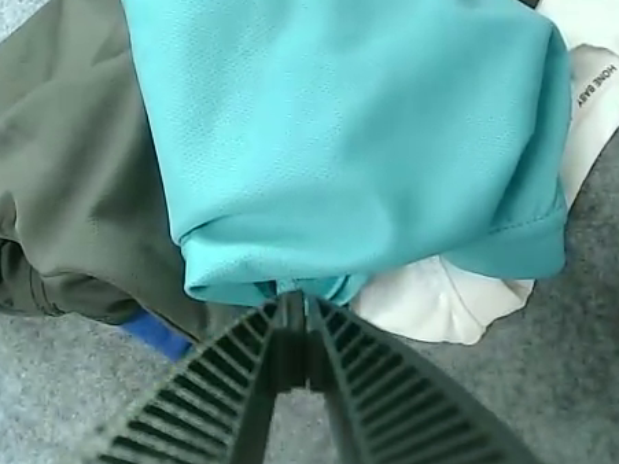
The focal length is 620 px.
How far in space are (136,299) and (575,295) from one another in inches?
7.16

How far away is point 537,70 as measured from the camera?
0.682 feet

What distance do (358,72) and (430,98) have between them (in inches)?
0.99

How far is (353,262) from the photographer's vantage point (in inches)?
7.84

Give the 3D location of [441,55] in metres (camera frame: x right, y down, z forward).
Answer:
(0.044, -0.059, 0.204)

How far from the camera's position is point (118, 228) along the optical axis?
0.749 feet

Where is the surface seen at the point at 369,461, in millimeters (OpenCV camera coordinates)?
(8, 31, 86)

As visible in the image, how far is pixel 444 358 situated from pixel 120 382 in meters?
0.150

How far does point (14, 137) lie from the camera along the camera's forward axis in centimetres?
24.9

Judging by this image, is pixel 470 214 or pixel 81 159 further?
pixel 81 159

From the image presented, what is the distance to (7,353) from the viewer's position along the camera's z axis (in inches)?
12.32

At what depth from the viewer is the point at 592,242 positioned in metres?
0.271

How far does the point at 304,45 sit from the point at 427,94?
0.044 metres

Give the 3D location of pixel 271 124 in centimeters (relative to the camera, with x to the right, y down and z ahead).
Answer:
(-1.3, -3.5, 20.1)

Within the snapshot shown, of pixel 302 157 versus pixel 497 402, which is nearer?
pixel 302 157

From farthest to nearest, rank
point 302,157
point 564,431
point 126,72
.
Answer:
1. point 564,431
2. point 126,72
3. point 302,157

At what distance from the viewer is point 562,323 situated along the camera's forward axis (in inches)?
10.42

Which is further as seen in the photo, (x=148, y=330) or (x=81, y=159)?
(x=148, y=330)

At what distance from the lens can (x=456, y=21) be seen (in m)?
0.208

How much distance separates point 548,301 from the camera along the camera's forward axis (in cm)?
26.8

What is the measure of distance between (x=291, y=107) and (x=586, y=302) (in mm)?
158

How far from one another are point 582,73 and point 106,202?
0.219 meters

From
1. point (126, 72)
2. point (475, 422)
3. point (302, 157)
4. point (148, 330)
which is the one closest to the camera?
point (475, 422)
